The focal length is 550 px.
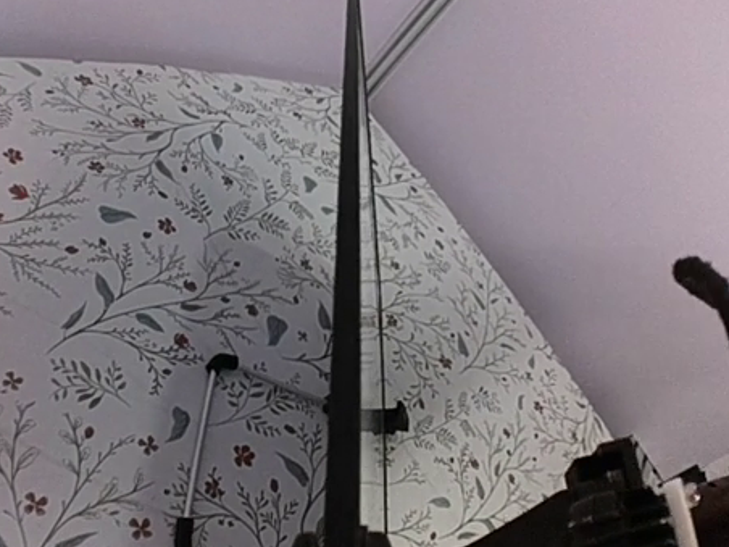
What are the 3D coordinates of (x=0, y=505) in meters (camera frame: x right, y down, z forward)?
(-0.190, 0.123, 0.228)

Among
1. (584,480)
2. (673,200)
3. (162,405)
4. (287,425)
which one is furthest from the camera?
(673,200)

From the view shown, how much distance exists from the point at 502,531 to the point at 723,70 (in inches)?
28.12

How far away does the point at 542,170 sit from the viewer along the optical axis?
0.792 m

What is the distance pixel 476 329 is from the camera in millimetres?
657

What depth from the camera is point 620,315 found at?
760mm

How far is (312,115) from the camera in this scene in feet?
2.411

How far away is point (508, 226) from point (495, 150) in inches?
4.72

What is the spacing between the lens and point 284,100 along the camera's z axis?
0.712 m

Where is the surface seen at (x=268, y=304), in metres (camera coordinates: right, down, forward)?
(-0.080, 0.026, 0.456)

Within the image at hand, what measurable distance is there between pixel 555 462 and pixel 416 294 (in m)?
0.257

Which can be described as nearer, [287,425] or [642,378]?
[287,425]

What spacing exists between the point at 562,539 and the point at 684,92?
694 millimetres

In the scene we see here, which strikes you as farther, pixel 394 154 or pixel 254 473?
pixel 394 154

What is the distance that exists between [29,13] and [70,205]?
0.738ft

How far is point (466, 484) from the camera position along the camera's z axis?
18.64 inches

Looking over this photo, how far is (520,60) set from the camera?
0.778 meters

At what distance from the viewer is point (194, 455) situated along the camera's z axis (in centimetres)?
32.8

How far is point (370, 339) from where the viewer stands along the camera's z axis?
0.511m

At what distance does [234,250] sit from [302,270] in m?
0.072

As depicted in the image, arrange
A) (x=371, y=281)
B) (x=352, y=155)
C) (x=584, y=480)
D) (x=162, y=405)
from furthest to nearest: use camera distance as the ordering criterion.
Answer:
(x=371, y=281)
(x=162, y=405)
(x=584, y=480)
(x=352, y=155)

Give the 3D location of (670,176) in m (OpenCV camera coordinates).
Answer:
(0.429, -0.135, 0.683)

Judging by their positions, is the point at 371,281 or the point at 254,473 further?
the point at 371,281
